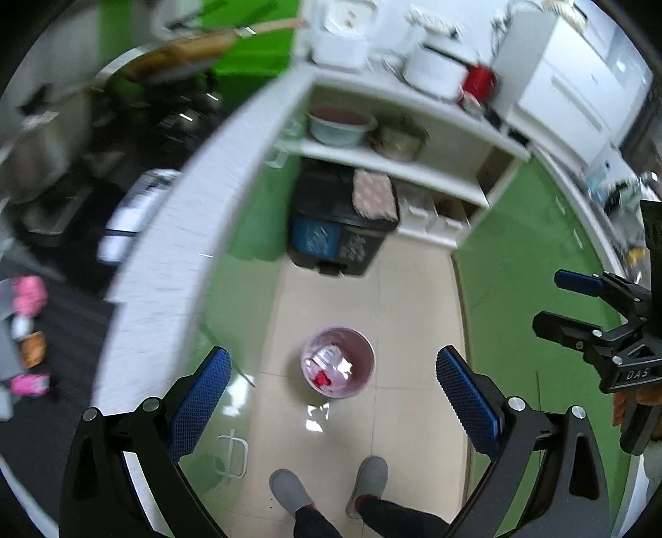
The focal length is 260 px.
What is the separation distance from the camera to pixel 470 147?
3.505ft

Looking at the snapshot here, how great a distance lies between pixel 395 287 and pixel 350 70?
98.0 cm

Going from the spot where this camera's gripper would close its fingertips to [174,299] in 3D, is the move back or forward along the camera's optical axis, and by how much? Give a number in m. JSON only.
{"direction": "forward", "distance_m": 0.064}

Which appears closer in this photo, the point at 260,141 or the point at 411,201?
the point at 260,141

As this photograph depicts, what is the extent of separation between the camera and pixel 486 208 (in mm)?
1050

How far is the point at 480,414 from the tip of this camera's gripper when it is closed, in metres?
0.08

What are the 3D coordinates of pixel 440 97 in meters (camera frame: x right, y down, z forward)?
(0.409, -0.702, 0.724)

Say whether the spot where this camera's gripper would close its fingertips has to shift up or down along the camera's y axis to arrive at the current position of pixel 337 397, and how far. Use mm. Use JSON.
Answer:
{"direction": "down", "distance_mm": 280}

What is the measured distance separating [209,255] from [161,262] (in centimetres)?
5.1

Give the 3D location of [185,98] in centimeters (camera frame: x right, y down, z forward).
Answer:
(-33.6, -41.6, 39.7)

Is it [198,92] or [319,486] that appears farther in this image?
[319,486]

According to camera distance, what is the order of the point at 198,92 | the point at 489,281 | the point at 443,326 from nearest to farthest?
the point at 198,92 → the point at 489,281 → the point at 443,326

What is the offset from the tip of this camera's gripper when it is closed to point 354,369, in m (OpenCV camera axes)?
(0.073, 0.270, 0.704)

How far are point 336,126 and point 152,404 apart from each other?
1.03 m

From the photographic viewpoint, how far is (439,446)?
2.727 feet

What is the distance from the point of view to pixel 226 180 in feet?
0.92

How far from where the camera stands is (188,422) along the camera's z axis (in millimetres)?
66

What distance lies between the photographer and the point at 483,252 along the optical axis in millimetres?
1066

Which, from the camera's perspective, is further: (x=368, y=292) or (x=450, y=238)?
(x=450, y=238)

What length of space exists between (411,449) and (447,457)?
0.19m

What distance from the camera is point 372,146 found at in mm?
1043

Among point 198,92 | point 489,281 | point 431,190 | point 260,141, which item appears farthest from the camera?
point 431,190

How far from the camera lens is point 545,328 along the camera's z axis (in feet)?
0.39

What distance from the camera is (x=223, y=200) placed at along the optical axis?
263 millimetres

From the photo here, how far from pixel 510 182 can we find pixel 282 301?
1.15 meters

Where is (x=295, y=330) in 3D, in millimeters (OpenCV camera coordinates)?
(-152, 200, 1005)

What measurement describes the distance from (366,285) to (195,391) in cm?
112.1
